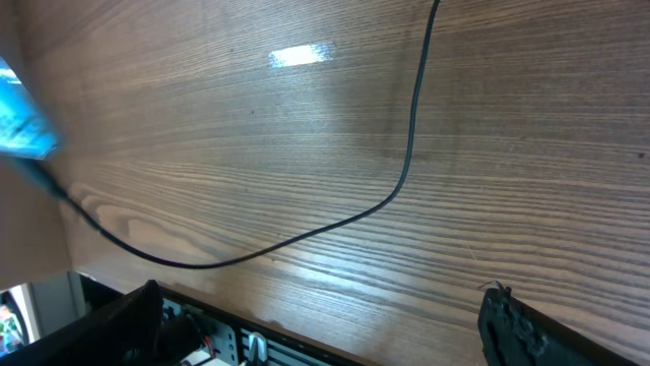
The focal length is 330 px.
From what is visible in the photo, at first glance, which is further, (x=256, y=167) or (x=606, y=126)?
(x=256, y=167)

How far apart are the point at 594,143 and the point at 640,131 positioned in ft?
0.079

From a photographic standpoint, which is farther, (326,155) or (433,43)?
(326,155)

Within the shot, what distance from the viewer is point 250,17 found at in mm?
377

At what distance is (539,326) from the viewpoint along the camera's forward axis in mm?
70

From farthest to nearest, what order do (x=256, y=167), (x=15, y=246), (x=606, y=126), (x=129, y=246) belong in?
(x=15, y=246), (x=129, y=246), (x=256, y=167), (x=606, y=126)

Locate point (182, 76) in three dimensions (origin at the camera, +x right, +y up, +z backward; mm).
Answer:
(-196, 148, -461)

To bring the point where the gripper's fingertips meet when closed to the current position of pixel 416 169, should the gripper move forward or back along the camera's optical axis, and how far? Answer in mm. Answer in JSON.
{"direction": "forward", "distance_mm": 210}

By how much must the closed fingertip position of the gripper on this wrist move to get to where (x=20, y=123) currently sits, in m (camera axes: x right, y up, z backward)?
(-0.113, 0.057, -0.028)

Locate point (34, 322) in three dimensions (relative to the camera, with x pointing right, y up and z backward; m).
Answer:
(-1.440, -0.704, -1.635)

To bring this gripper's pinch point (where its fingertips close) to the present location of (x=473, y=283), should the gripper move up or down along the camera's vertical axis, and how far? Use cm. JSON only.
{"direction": "down", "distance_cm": 5.7}

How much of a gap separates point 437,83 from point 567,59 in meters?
0.090

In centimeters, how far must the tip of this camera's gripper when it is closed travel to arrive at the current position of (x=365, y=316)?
30.2

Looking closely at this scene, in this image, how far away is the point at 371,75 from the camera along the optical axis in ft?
1.024

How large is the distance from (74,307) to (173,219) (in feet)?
6.672

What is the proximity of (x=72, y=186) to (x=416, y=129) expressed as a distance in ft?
2.580

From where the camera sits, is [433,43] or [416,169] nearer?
[433,43]

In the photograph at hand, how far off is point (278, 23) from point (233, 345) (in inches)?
16.80

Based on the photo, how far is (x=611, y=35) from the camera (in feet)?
0.711

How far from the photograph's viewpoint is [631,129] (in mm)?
220

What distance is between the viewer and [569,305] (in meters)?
0.259

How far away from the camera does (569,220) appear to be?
248 millimetres

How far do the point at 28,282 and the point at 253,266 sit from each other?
0.690 meters

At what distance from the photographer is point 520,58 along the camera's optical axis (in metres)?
0.246

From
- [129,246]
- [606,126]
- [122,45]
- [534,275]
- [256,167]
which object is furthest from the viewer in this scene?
[129,246]

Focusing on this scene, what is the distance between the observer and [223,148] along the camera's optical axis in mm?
442

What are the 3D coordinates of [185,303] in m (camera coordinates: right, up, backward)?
(-0.223, -0.198, -0.536)
